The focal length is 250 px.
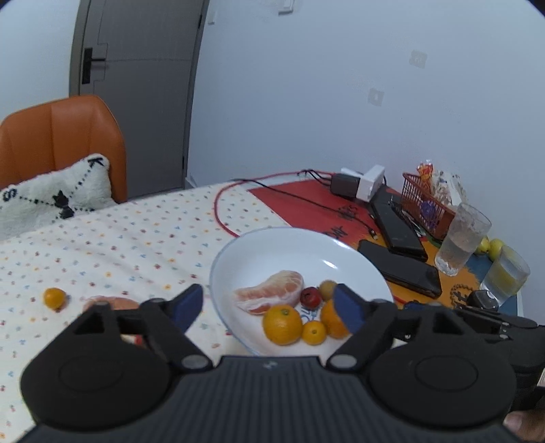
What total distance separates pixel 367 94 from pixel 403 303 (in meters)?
0.695

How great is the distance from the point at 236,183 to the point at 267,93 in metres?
0.748

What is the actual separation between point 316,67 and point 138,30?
1.199 m

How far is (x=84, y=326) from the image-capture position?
0.229ft

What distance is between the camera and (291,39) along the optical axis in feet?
2.824

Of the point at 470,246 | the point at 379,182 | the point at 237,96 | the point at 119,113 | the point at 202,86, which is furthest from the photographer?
the point at 202,86

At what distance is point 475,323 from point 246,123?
1.272 meters

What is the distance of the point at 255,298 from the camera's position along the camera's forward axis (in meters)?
0.252

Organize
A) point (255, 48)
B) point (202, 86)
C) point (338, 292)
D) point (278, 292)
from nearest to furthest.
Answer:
point (338, 292) < point (278, 292) < point (255, 48) < point (202, 86)

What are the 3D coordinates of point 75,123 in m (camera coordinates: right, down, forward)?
(-0.588, -0.314, 0.550)

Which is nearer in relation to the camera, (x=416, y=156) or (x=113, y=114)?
(x=416, y=156)

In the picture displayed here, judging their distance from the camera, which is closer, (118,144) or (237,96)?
(118,144)

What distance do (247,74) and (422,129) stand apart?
2.975 feet

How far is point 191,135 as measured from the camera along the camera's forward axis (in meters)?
1.728

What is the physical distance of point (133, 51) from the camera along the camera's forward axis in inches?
44.67

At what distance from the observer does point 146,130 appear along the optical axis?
151.7 cm

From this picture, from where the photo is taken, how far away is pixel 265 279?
0.301 metres

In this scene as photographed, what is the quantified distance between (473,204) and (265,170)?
919 millimetres

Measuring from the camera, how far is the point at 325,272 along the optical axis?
323mm

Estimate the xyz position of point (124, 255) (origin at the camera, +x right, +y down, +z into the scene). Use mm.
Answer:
(-191, 37, 292)

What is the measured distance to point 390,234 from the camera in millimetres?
432

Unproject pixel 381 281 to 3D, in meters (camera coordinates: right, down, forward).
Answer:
(0.138, 0.067, 0.286)

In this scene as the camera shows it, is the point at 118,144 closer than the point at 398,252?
No
